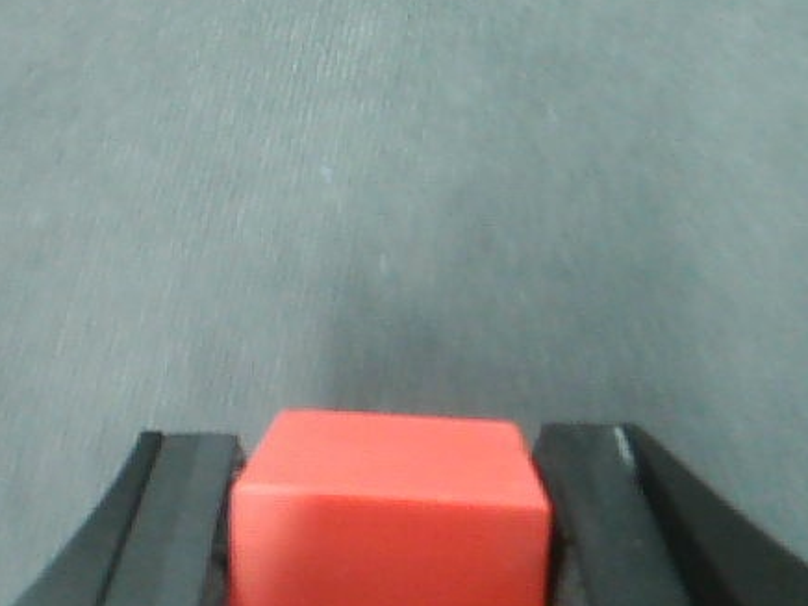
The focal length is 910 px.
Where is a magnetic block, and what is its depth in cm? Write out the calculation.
Pixel: (388, 532)
Endpoints: (230, 563), (545, 563)
Apparent span = 545 - 230 = 315 px
True span ≈ 3.4 cm
Depth = focal length · true span / apparent span = 910 · 3.4 / 315 = 9.8 cm
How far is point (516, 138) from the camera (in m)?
0.271
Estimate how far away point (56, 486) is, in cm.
24.0
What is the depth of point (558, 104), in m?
0.274
